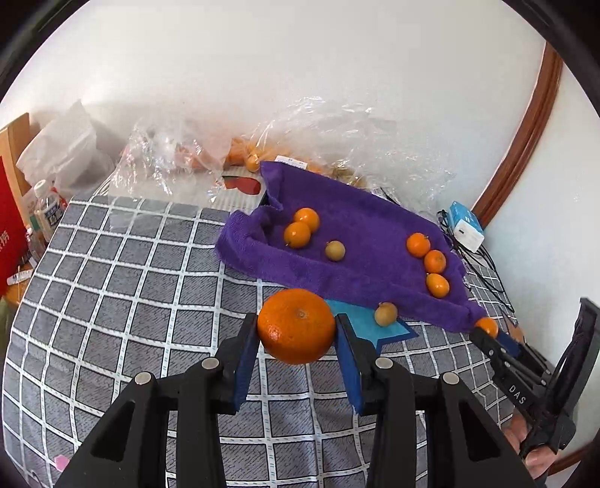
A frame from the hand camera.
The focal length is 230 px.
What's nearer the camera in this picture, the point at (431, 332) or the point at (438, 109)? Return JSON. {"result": "point at (431, 332)"}
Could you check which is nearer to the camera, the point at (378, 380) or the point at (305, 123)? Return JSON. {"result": "point at (378, 380)"}
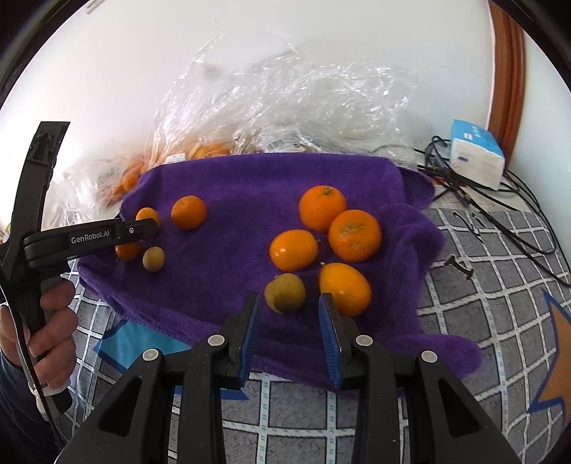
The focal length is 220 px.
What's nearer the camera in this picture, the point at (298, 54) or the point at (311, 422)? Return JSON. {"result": "point at (311, 422)"}
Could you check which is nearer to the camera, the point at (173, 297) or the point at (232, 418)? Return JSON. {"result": "point at (232, 418)"}
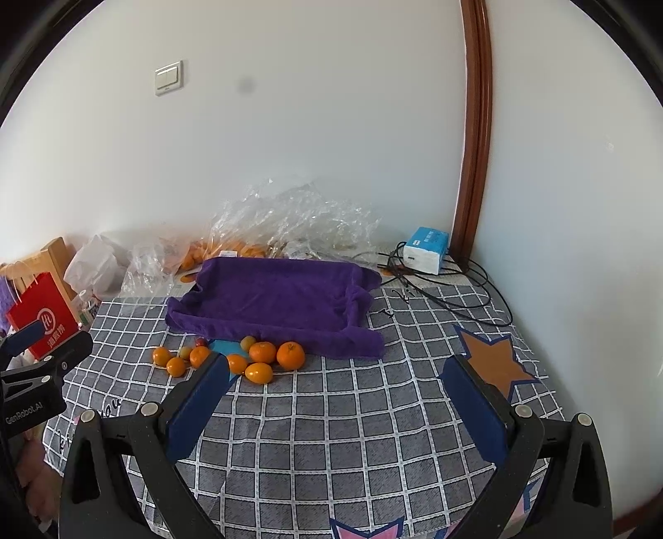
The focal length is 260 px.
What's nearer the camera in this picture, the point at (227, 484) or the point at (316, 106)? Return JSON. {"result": "point at (227, 484)"}
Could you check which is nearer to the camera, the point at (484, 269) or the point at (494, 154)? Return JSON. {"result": "point at (494, 154)"}
